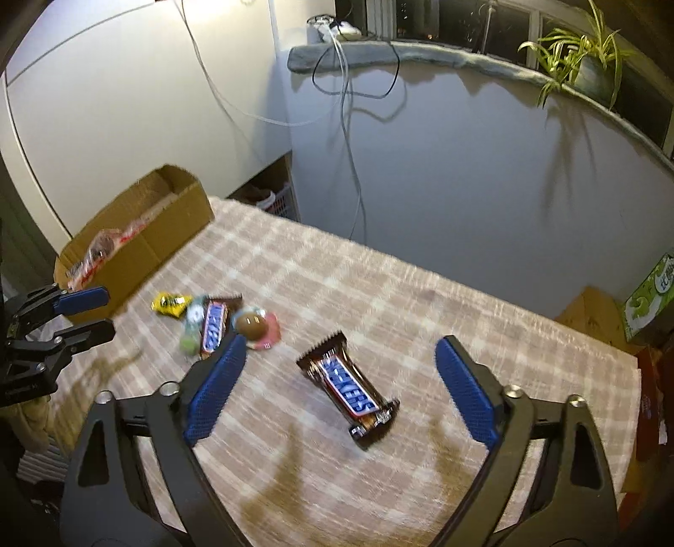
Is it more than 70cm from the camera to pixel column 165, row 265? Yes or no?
no
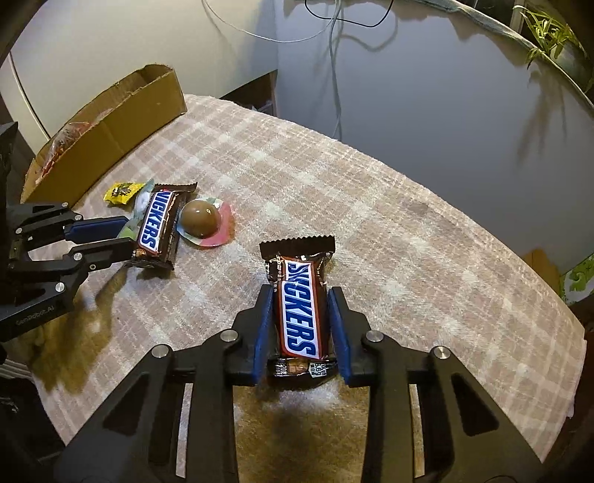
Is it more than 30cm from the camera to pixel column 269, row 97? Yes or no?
yes
